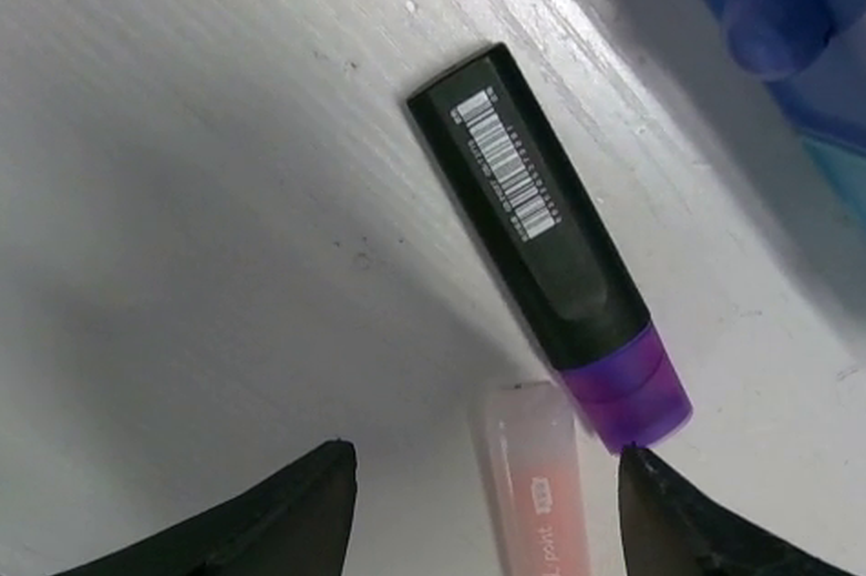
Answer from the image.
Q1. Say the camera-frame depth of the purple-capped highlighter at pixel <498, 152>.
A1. The purple-capped highlighter at pixel <498, 152> sits 14.7 centimeters from the camera.

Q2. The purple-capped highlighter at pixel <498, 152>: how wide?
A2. A grasp on the purple-capped highlighter at pixel <498, 152> requires a jaw opening of about 2.5 centimeters.

